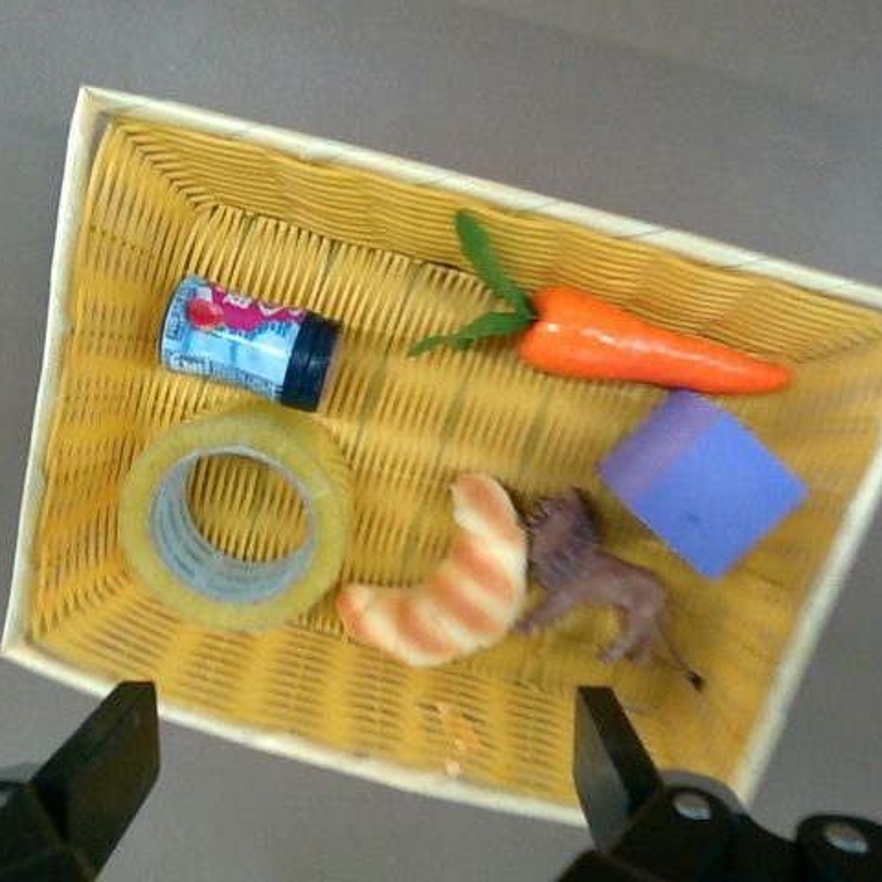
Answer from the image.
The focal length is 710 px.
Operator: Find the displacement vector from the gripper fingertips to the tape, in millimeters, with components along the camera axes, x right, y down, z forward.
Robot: (-92, 14, 197)
